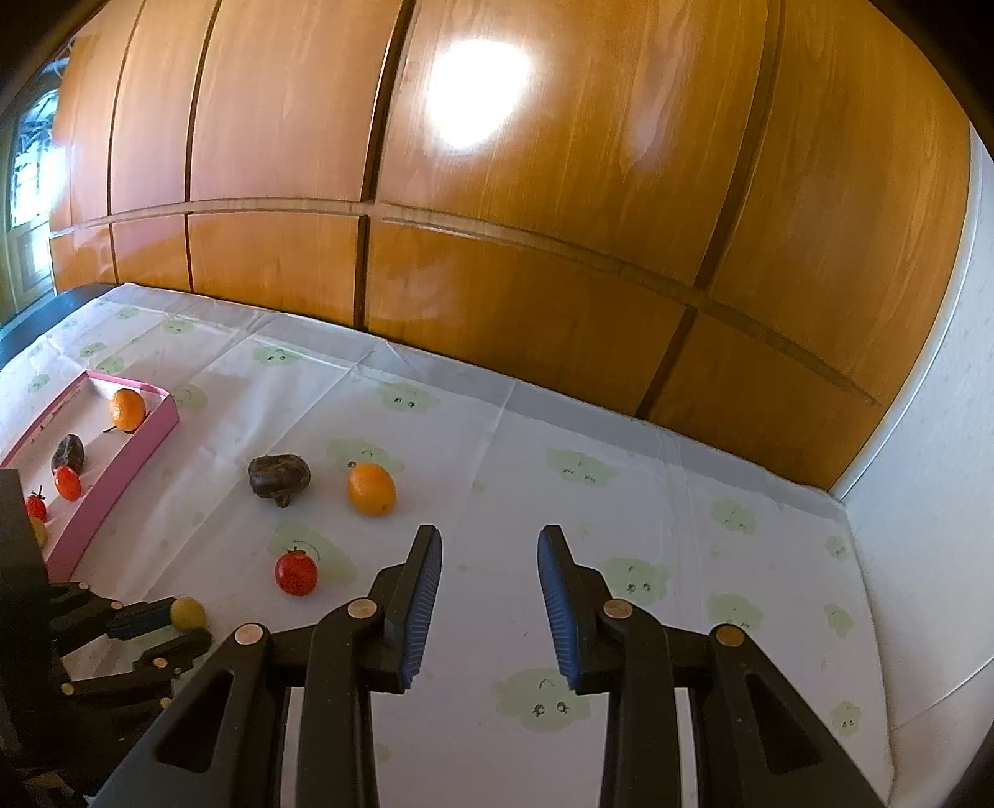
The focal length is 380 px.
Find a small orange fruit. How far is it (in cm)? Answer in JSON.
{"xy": [371, 483], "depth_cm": 25.5}
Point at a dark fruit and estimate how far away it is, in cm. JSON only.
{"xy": [278, 478], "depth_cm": 23.2}
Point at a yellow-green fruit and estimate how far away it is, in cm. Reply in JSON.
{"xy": [187, 615], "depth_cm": 14.7}
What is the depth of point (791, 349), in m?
0.342
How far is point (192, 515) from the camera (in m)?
0.215
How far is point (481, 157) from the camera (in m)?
0.317
